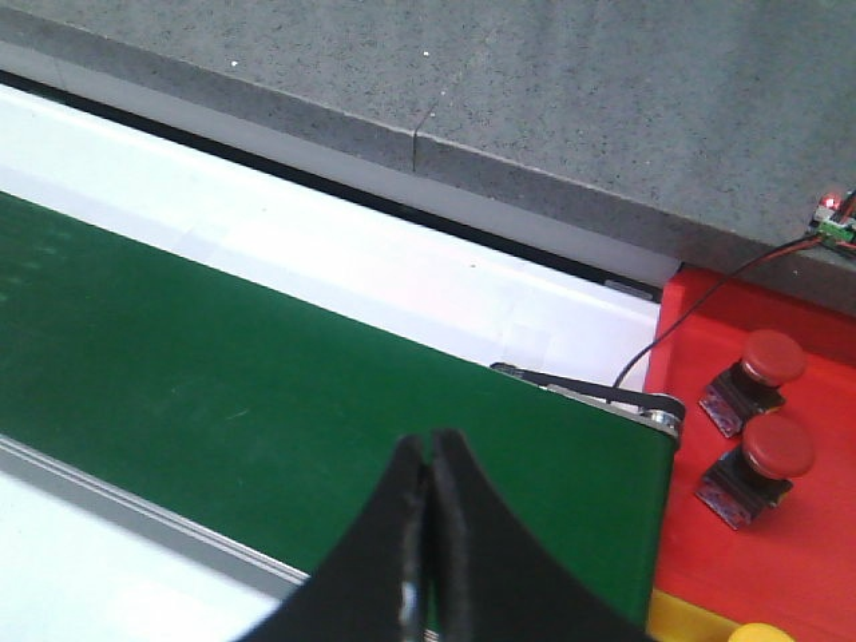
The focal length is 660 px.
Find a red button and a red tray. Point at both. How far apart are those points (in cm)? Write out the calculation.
Red button: pixel (777, 444), depth ≈ 36.3 cm
Red tray: pixel (783, 571), depth ≈ 39.4 cm
Gap across the image ≈ 8.5 cm
Depth gap = 39.4 − 36.3 = 3.1 cm
Distance = √(gap across the image² + depth gap²) = √(8.5² + 3.1²) = 9.0 cm
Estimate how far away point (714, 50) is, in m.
0.610
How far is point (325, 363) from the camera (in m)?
0.388
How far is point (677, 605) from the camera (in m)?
0.354
